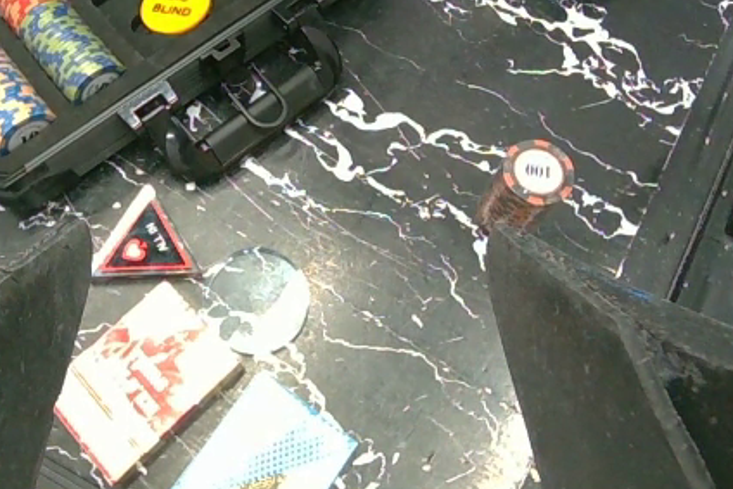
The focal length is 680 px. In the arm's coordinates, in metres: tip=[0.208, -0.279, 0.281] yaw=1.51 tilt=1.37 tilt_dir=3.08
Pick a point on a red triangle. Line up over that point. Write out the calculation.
Red triangle: at (142, 247)
Going straight down, the gripper lands at: (290, 408)
Offset right in the image ≈ -0.092 m
Offset up in the image ≈ 0.096 m
Image right, in the arm's axes = (cos(yaw), sin(yaw)) = (cos(1.51), sin(1.51)) = (0.061, 0.998)
Image up, in the arm's axes = (-sin(yaw), cos(yaw)) = (-0.998, 0.061)
Move = offset right × image right + offset up × image up = -0.092 × (0.061, 0.998) + 0.096 × (-0.998, 0.061) = (-0.101, -0.086) m
Goal = tip + move = (0.208, -0.279) + (-0.101, -0.086) = (0.107, -0.365) m
Length of the move = √((-0.101)² + (-0.086)²) = 0.133 m
Lined up to begin with (within 0.02 m)? 0.133 ≥ 0.02, so no
